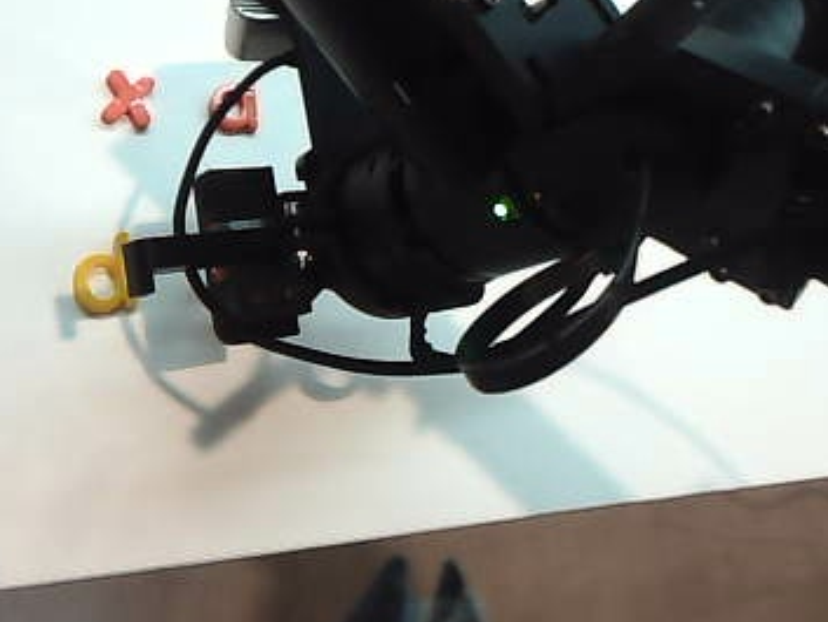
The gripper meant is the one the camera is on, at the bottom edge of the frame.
how far is the red-orange cross @ (127, 95) off the gripper centerline, left or right, in inches? Answer in JSON. Positive means right. -> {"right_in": -6.6}
From the camera, how far is the yellow stemmed letter @ (104, 280), in inches? Answer in JSON. -> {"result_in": 17.2}
Does the yellow stemmed letter @ (104, 280) appear on the left or right relative to the tool tip? Answer in JSON. -> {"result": "left"}
